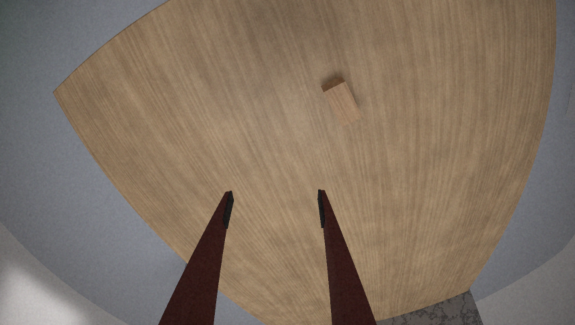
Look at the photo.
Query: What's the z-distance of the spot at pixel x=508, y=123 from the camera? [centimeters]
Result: 25.1 centimetres or so.
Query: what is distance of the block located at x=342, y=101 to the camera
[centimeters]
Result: About 22.4 centimetres from the camera.
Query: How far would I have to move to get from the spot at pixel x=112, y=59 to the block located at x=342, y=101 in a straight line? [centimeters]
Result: Straight line: 25.0 centimetres.
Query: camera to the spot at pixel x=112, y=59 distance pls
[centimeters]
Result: Looks like 20.4 centimetres.
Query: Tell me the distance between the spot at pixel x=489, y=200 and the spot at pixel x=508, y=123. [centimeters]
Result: About 16.8 centimetres apart.
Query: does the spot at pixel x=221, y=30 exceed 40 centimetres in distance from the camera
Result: No
